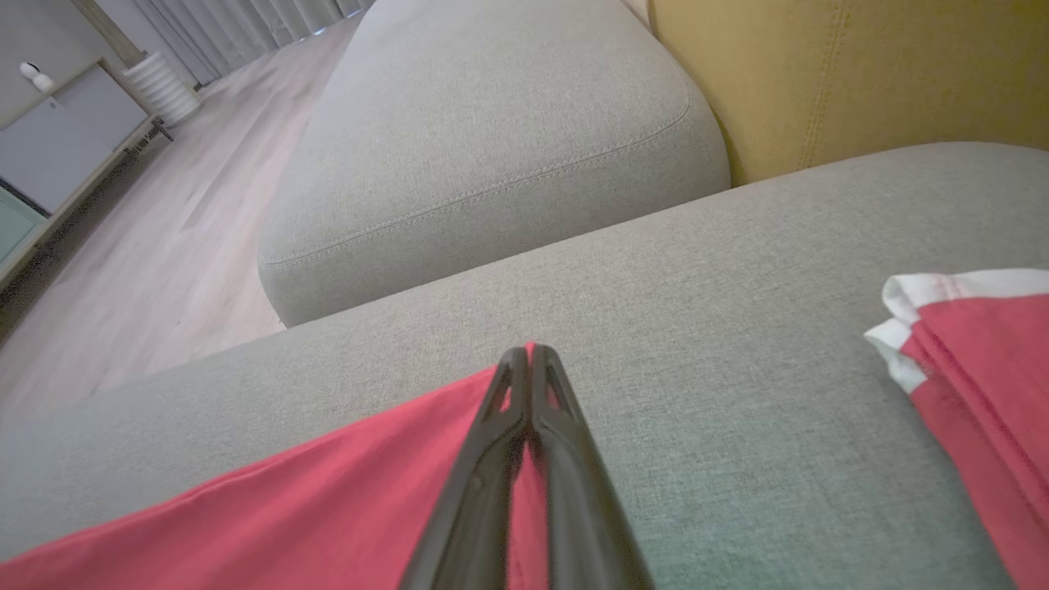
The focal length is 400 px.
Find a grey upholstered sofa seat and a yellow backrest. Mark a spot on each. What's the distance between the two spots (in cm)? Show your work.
Grey upholstered sofa seat: pixel (511, 129), depth ≈ 41.4 cm
Yellow backrest: pixel (836, 79), depth ≈ 29.3 cm
Offset in the image plane ≈ 24.9 cm
Depth offset = 41.4 − 29.3 = 12.1 cm
Total distance = √(offset in the image plane² + depth offset²) = √(24.9² + 12.1²) = 27.7 cm
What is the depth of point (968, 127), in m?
0.30
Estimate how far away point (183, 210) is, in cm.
159.3
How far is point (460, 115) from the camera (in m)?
0.45
